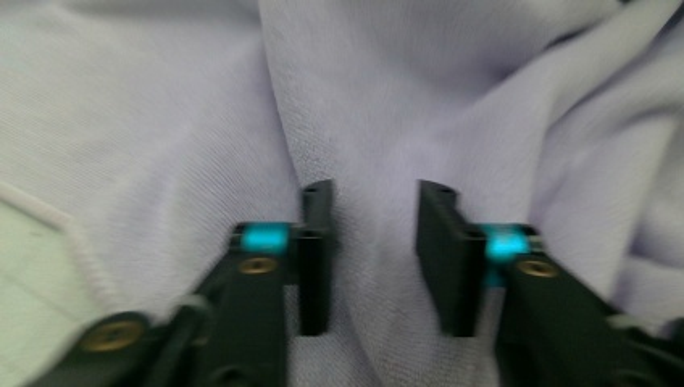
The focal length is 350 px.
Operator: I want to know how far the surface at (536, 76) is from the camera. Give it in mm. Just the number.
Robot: 139
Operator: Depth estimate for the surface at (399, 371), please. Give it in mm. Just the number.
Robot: 89
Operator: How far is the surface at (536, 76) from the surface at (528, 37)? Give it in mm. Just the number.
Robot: 17
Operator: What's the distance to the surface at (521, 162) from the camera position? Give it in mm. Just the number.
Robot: 115
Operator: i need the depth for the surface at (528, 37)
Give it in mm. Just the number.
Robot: 142
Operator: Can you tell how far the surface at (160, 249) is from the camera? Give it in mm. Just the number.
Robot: 106
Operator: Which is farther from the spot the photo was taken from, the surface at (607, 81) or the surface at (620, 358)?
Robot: surface at (607, 81)
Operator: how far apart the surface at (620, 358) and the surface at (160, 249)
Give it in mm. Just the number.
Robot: 110
